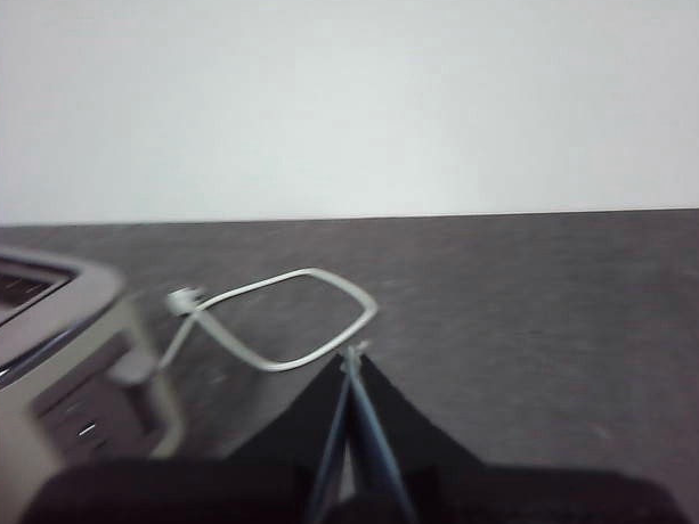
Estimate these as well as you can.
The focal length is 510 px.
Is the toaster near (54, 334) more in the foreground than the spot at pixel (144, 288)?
yes
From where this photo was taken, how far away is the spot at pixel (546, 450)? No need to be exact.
42 centimeters
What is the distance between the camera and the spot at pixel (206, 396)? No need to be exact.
52 centimeters
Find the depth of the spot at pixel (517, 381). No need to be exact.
49 centimeters
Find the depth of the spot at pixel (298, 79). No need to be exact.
74 centimeters
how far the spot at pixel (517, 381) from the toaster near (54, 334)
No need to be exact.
39 centimeters
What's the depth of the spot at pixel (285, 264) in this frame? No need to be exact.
73 centimeters
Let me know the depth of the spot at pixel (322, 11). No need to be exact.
68 centimeters
